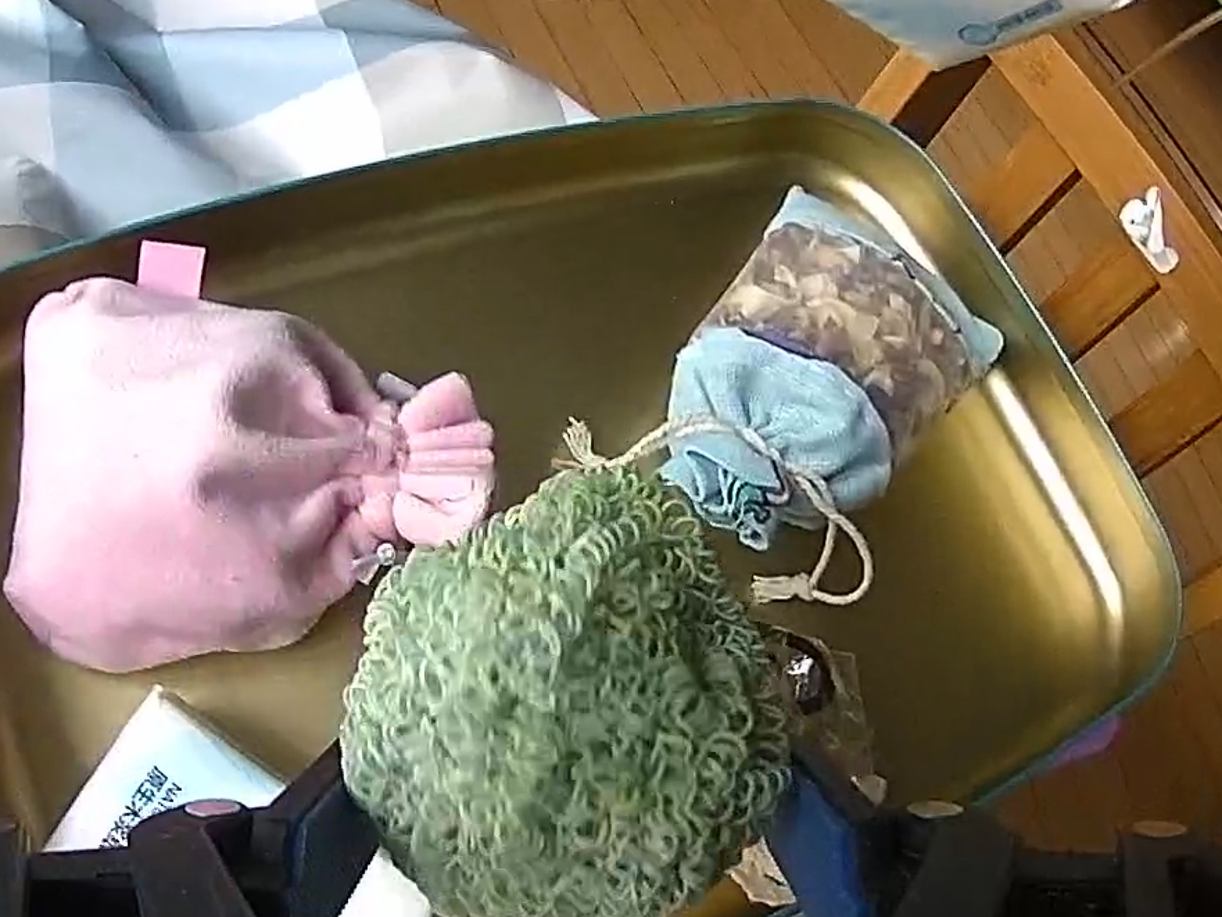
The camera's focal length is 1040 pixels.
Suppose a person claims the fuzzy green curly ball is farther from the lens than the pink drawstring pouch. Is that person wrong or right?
wrong
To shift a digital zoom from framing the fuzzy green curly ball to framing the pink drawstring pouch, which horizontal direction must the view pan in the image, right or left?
left
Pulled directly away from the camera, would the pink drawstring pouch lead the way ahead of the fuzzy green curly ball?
yes
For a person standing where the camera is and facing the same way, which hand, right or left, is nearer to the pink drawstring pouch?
left
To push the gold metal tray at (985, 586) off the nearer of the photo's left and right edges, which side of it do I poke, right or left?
left
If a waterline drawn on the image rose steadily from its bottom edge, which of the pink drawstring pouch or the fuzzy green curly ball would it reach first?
the fuzzy green curly ball
